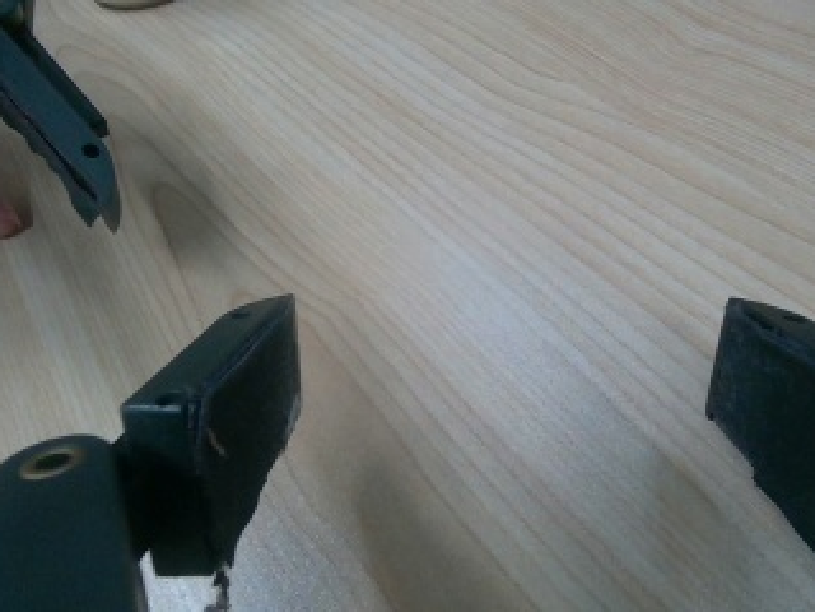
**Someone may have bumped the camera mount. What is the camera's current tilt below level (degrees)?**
53

